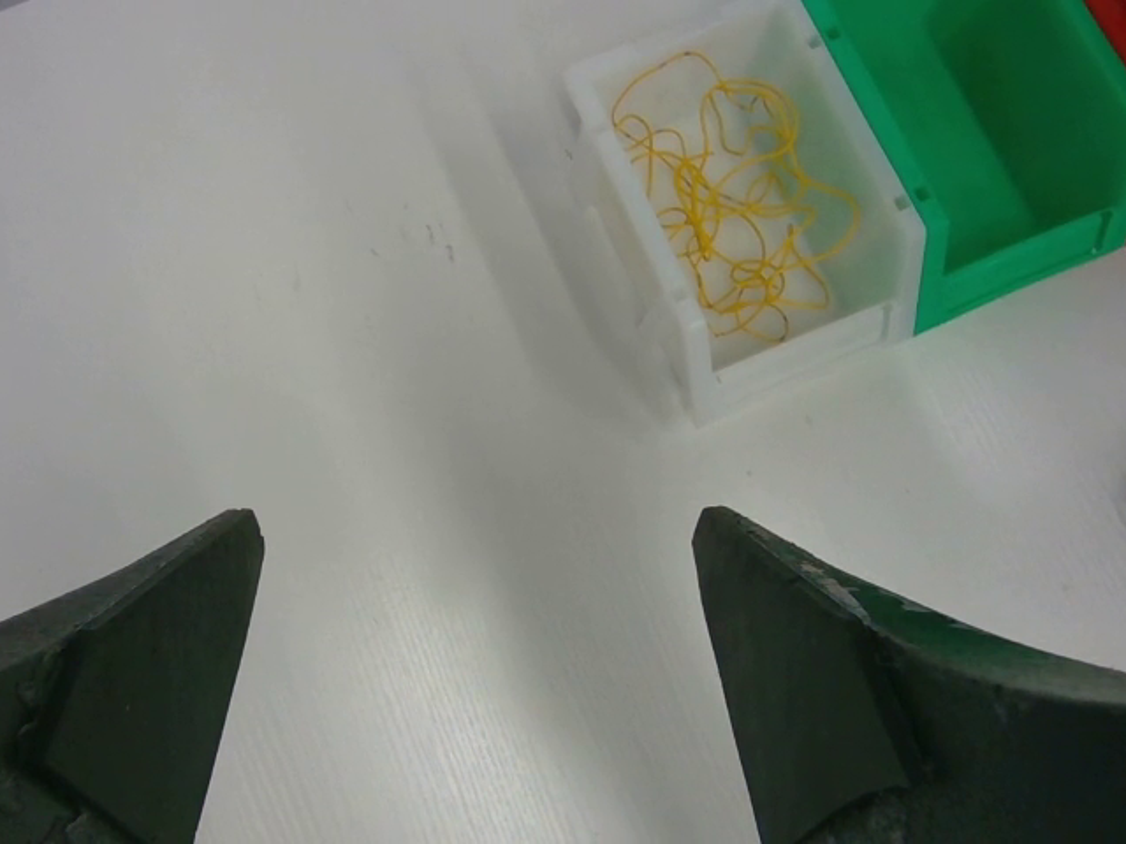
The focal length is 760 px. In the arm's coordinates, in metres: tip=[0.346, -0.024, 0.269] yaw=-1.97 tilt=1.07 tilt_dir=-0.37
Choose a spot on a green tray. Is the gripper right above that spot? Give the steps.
Green tray: pixel (1014, 122)
Going straight down, the gripper lands at: (513, 548)
Gap right in the picture ≈ 0.277 m
Gap up in the picture ≈ 0.225 m
Picture right, in the arm's axes = (cos(yaw), sin(yaw)) = (cos(-1.97), sin(-1.97)) = (-0.389, -0.921)
Picture up, in the arm's axes = (-sin(yaw), cos(yaw)) = (0.921, -0.389)
Move = gap right · picture right + gap up · picture up = 0.277 · (-0.389, -0.921) + 0.225 · (0.921, -0.389) = (0.099, -0.343) m
New position = tip + move = (0.346, -0.024) + (0.099, -0.343) = (0.445, -0.367) m
Distance to move = √(0.099² + (-0.343)²) = 0.357 m
Lined up (within 0.02 m)? 0.357 ≥ 0.02, so no
